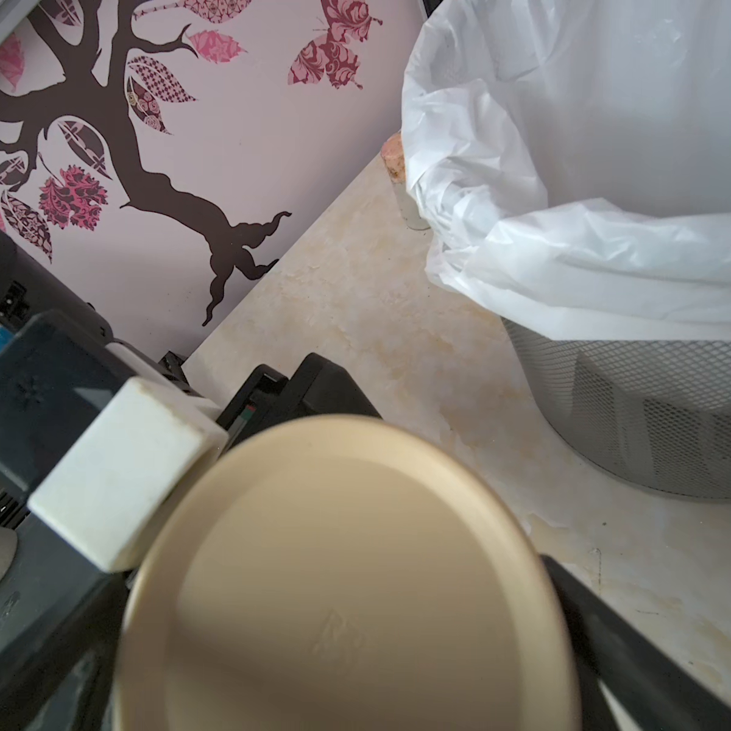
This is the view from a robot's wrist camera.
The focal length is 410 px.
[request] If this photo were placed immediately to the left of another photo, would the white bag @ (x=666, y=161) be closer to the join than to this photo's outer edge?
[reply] yes
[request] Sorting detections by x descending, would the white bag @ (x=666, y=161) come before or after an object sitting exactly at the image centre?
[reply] before
